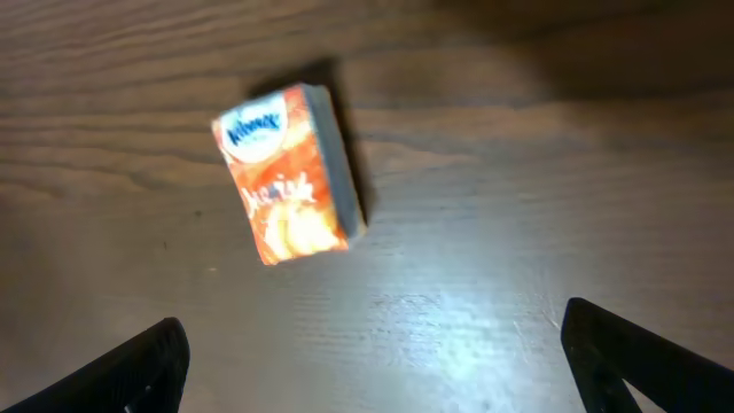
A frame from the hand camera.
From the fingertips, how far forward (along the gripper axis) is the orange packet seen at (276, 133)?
about 8.5 centimeters
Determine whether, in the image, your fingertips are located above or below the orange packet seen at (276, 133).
below
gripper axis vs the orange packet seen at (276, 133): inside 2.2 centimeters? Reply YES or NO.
NO
